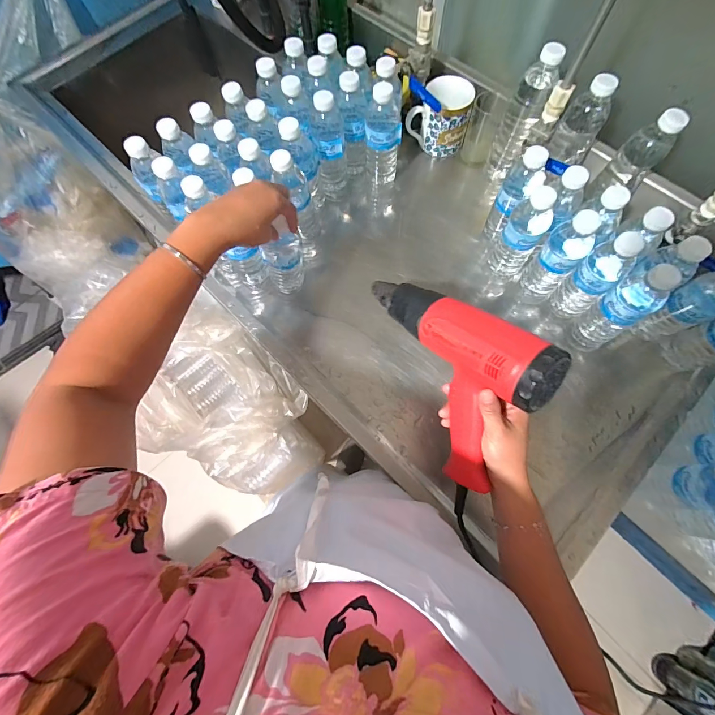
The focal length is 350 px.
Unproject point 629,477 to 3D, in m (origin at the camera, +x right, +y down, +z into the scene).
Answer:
(0.396, 0.174, 0.505)

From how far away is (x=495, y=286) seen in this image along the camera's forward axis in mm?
628

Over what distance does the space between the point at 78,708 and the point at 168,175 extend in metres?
0.595

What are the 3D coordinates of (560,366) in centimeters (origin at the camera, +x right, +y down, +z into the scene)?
(18.9, 0.8, 32.3)

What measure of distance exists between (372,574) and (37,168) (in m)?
1.463

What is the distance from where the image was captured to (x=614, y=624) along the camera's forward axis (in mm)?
1127

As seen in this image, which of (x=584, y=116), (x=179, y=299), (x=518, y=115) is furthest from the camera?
(x=518, y=115)

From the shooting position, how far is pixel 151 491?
25.5 centimetres

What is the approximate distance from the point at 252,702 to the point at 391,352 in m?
0.483

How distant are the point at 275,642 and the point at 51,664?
9.3 cm

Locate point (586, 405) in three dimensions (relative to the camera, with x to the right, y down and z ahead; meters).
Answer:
(0.357, 0.075, 0.542)

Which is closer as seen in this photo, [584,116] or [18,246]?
[584,116]

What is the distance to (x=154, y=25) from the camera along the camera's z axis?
35.59 inches

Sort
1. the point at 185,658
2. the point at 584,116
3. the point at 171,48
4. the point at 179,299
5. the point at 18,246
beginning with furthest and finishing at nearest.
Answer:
the point at 18,246, the point at 171,48, the point at 584,116, the point at 179,299, the point at 185,658

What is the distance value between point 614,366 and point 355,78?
2.034 ft

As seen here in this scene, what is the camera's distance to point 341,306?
0.621 m

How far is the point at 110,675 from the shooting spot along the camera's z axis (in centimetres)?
13.7

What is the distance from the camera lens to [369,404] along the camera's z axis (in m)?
0.556

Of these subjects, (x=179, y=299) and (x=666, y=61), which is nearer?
(x=179, y=299)

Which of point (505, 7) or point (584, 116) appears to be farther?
point (505, 7)

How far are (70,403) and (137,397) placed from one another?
0.081 m

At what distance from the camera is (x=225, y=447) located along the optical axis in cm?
78.6

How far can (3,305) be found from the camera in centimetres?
169.5
